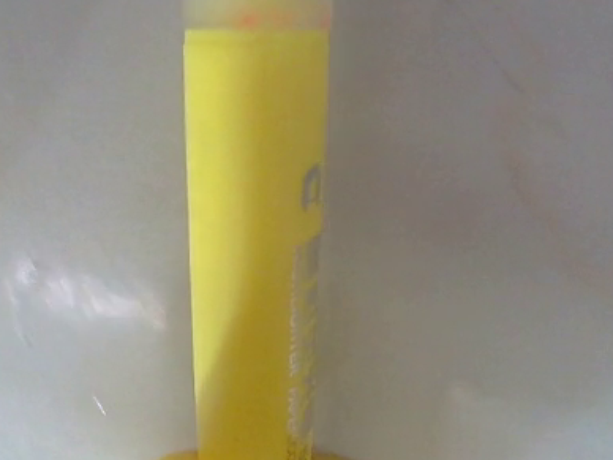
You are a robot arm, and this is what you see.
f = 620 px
The yellow highlighter located at column 248, row 255 closer than 0.09 m to the lens? True or false?
true

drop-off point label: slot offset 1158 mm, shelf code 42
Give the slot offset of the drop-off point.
The slot offset is 1158 mm.

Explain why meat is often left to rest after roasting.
Resting lets the juices settle back through the meat, so less runs out when it is carved.

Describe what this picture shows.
A yellow cylindrical object with faded grey printing and a pale, translucent top end is seen close up against a shiny greyish surface.

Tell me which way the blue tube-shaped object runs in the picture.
The tube-shaped object is yellow, not blue, and it runs up and down the picture.

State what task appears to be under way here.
The camera seems to be positioned close over a yellow, pen-like object, possibly to pick it up, though no grasp is visible.

What's the distance to pixel column 539, row 116 from the camera position? Tell me briefly.
Around 0.075 m.

